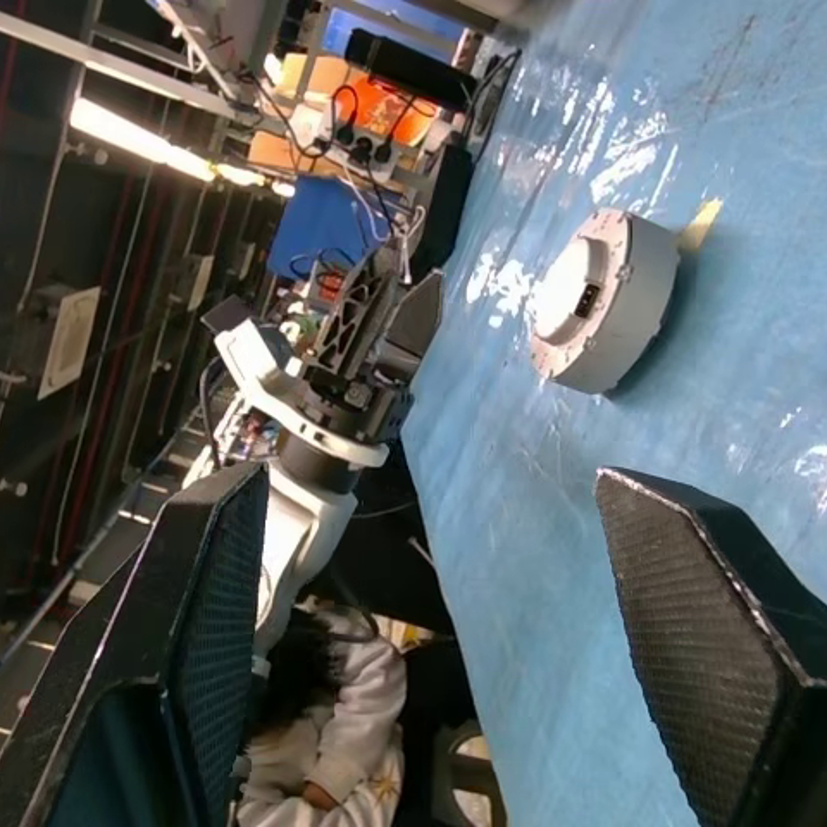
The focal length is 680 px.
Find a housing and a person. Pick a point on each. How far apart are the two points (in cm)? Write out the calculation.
Housing: pixel (605, 300), depth ≈ 31.4 cm
Person: pixel (326, 758), depth ≈ 103.7 cm
Difference in the image plane ≈ 59.8 cm
Depth difference = 103.7 - 31.4 = 72.3 cm
Straight-line distance = √(difference in the image plane² + depth difference²) = √(59.8² + 72.3²) = 93.8 cm
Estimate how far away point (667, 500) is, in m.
0.08
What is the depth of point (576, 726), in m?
0.29
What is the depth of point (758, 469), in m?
0.23
